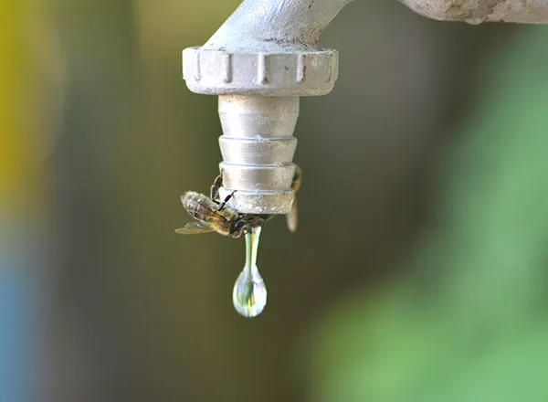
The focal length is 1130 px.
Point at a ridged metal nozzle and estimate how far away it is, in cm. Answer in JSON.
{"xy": [258, 152], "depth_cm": 18.8}
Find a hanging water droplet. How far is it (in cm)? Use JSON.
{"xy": [250, 281], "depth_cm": 21.8}
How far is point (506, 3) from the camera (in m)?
0.19
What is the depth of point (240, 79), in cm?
18.4
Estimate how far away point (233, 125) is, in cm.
19.0
